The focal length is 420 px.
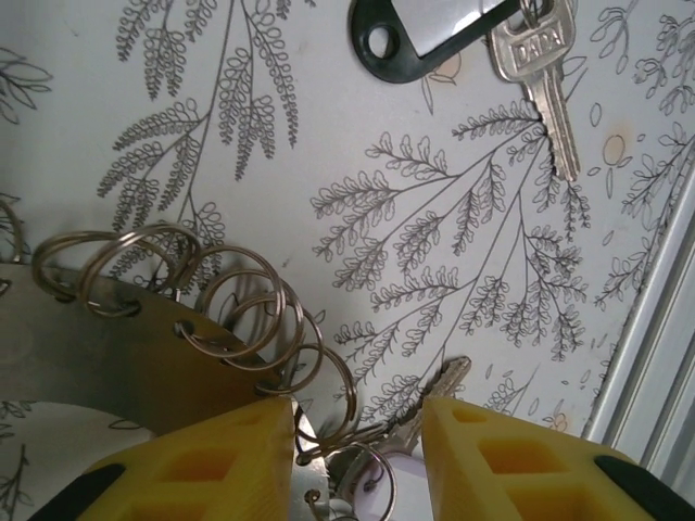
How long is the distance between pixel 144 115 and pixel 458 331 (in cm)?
9.6

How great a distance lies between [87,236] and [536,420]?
0.145 meters

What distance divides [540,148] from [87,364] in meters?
0.124

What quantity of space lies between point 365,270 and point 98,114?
0.066 meters

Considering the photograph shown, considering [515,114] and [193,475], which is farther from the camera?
[515,114]

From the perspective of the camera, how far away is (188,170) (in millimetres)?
86

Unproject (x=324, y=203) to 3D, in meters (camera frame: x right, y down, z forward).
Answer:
(-0.006, -0.013, 0.099)

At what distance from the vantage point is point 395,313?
0.372ft

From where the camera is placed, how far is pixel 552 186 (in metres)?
0.123

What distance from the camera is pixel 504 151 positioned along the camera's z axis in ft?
0.372

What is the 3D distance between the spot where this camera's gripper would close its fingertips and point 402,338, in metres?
0.029

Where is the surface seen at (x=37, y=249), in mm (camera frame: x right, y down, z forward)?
(-60, -2, 80)

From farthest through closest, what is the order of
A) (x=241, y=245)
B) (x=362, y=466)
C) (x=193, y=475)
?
(x=362, y=466) → (x=241, y=245) → (x=193, y=475)

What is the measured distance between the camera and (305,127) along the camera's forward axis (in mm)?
93

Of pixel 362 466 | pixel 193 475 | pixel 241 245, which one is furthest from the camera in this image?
pixel 362 466

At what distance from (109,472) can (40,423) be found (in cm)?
3.8

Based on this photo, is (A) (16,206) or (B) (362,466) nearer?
(A) (16,206)

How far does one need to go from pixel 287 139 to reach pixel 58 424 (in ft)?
0.256

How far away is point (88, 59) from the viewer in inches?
2.98

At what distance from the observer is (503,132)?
11.2cm

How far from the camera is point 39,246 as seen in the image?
80 mm

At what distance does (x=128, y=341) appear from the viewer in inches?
3.44

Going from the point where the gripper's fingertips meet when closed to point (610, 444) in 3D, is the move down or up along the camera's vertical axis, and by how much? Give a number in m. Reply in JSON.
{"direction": "down", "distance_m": 0.039}

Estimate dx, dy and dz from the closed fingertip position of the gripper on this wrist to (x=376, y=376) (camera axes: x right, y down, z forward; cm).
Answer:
(0.5, -0.3, 2.2)

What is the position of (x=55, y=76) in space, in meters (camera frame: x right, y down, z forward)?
(-0.053, -0.033, 0.075)

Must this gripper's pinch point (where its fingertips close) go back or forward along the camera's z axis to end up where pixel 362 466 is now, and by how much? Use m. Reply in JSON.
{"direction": "forward", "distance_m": 0.027}

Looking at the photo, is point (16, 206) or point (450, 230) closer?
point (16, 206)
